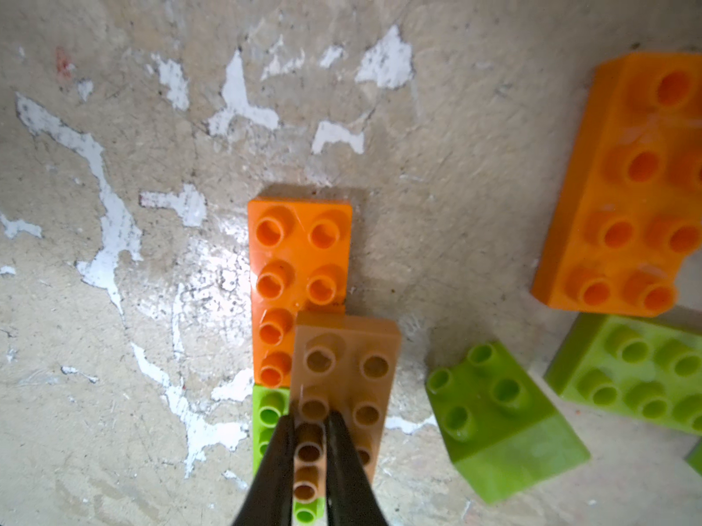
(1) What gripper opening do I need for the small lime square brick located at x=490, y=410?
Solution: Maybe 3.1cm.
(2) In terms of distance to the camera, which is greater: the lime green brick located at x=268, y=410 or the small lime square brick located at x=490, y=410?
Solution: The lime green brick sits farther back.
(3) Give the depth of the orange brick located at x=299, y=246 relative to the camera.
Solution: I'd say 9.2cm.
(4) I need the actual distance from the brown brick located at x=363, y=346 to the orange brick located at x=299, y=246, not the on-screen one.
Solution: About 3.4cm apart.
